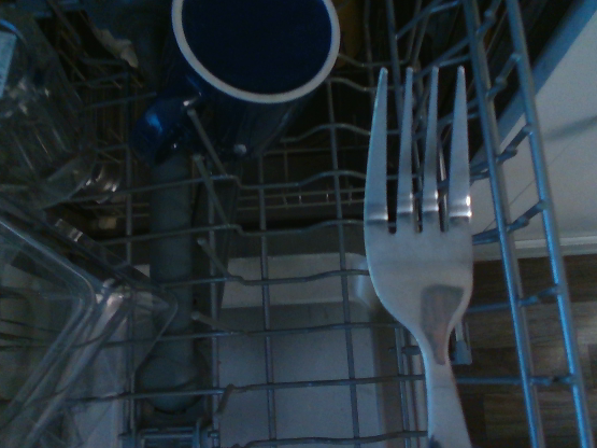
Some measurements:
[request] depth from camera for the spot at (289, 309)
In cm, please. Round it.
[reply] 80 centimeters
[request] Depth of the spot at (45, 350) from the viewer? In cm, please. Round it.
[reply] 33 centimeters
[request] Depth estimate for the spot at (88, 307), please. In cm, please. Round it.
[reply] 33 centimeters
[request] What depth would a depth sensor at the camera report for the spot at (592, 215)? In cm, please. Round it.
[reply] 80 centimeters
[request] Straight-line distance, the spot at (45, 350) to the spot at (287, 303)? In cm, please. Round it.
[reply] 49 centimeters
